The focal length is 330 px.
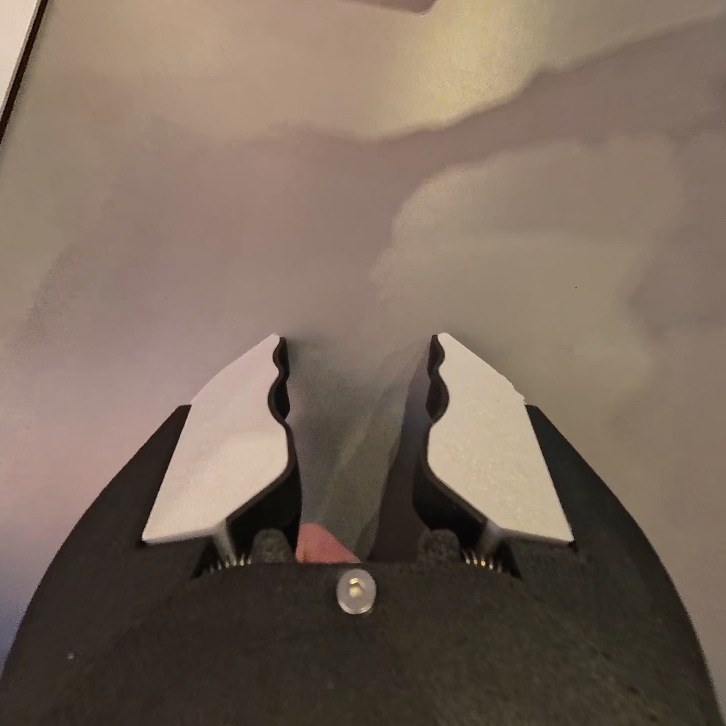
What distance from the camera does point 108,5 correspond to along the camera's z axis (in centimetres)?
16.0

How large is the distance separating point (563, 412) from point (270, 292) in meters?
0.139

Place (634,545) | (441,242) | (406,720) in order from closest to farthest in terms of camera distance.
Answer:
(406,720)
(634,545)
(441,242)

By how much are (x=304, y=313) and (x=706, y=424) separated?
0.589 ft

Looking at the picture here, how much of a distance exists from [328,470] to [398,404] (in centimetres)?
4.1

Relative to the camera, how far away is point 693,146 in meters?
0.155

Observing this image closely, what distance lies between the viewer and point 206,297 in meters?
0.147

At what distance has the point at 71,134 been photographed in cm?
15.3

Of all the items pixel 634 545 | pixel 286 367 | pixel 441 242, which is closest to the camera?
pixel 634 545

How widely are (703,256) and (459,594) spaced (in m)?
0.190

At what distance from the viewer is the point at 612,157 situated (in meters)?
0.154

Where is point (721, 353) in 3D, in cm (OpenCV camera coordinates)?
(15.5, -0.4, 14.5)

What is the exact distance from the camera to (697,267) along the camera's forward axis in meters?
0.149

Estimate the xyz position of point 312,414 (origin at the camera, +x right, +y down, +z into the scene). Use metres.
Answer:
(-0.022, 0.022, 0.142)

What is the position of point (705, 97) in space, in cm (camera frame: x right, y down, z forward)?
(16.1, -12.6, 15.7)

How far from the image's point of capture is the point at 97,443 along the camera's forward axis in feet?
0.456

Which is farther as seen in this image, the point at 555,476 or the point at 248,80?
the point at 248,80

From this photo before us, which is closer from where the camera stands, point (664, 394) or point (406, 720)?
point (406, 720)

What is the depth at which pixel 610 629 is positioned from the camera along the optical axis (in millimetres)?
49

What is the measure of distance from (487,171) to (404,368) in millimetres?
101

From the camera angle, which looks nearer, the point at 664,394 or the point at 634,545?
the point at 634,545

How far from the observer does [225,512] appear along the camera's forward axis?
0.206ft

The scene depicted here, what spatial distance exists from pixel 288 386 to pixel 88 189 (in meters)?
0.133
